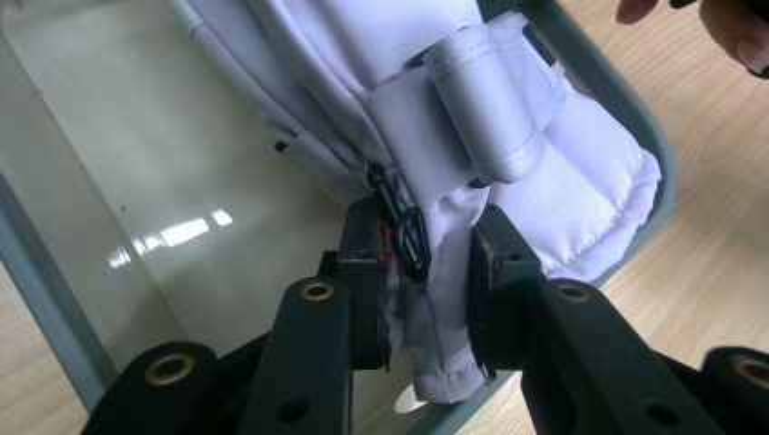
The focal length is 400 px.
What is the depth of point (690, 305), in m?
0.236
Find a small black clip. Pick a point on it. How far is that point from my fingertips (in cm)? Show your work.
Where the fingertips would meet: at (418, 243), depth ≈ 11.4 cm
Small black clip: at (405, 222), depth ≈ 8.9 cm
Forward = object depth - fingertip depth = 8.9 - 11.4 = -2.5 cm
Right of the fingertips ≈ -0.5 cm
Down from the fingertips ≈ -0.7 cm
Straight-line distance = √(forward² + right² + down²) = √((-2.5)² + (-0.5)² + (-0.7)²) = 2.6 cm
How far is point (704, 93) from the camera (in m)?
0.309
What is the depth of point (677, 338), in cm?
22.6
